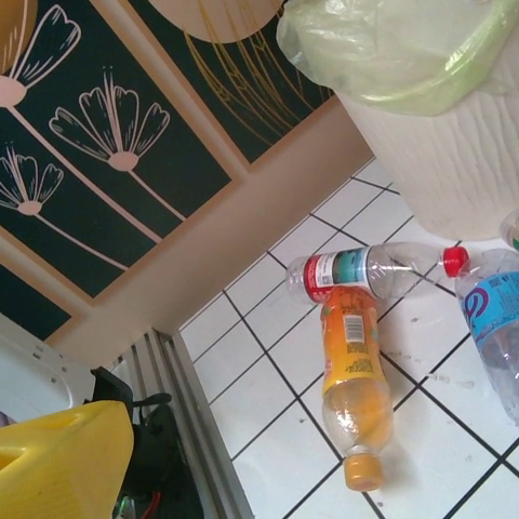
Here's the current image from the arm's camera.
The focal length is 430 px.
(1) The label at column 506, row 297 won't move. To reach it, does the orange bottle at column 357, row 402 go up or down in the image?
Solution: up
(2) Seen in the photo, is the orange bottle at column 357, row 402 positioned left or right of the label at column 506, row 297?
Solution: left
